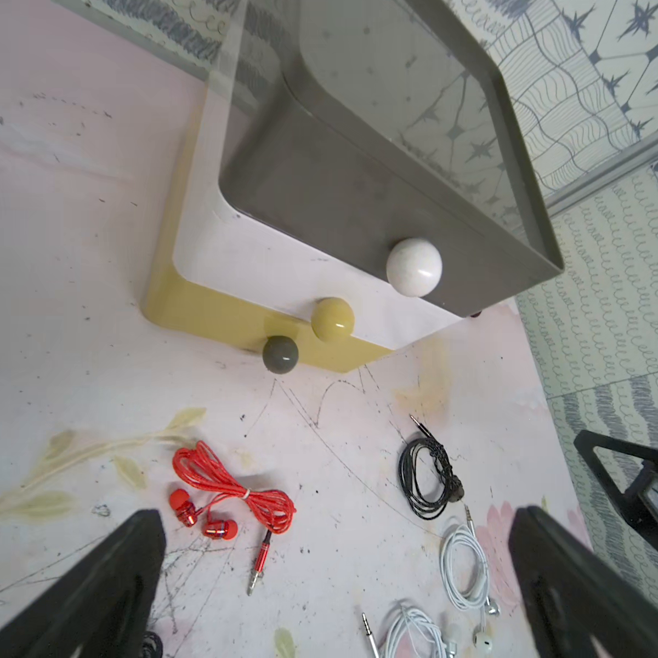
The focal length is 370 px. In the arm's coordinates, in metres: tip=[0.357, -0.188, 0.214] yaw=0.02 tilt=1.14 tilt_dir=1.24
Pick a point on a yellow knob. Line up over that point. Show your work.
Yellow knob: pixel (331, 318)
Spot straight below the gripper: (148, 550)
Gap right in the picture ≈ 0.054 m
Gap up in the picture ≈ 0.121 m
Picture right, in the arm's axes = (cos(yaw), sin(yaw)) = (cos(0.02), sin(0.02)) = (1.000, 0.020)
Picture up, in the arm's axes = (-sin(yaw), cos(yaw)) = (-0.020, 1.000)
Move = gap right · picture right + gap up · picture up = 0.054 · (1.000, 0.020) + 0.121 · (-0.020, 1.000) = (0.052, 0.122) m
Target = tip + move = (0.357, -0.188) + (0.052, 0.122) = (0.409, -0.066) m
Distance to move = √(0.052² + 0.122²) = 0.133 m
Lined up to begin with (within 0.02 m)? 0.133 ≥ 0.02, so no
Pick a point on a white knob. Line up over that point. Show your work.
White knob: pixel (415, 264)
Spot straight below the gripper: (148, 550)
Gap right in the picture ≈ 0.056 m
Gap up in the picture ≈ 0.116 m
Picture right, in the arm's axes = (cos(yaw), sin(yaw)) = (cos(0.02), sin(0.02)) = (1.000, 0.020)
Picture up, in the arm's axes = (-sin(yaw), cos(yaw)) = (-0.020, 1.000)
Move = gap right · picture right + gap up · picture up = 0.056 · (1.000, 0.020) + 0.116 · (-0.020, 1.000) = (0.054, 0.117) m
Target = tip + move = (0.357, -0.188) + (0.054, 0.117) = (0.411, -0.071) m
Distance to move = √(0.054² + 0.117²) = 0.129 m
Lined up to begin with (within 0.02 m)? 0.129 ≥ 0.02, so no
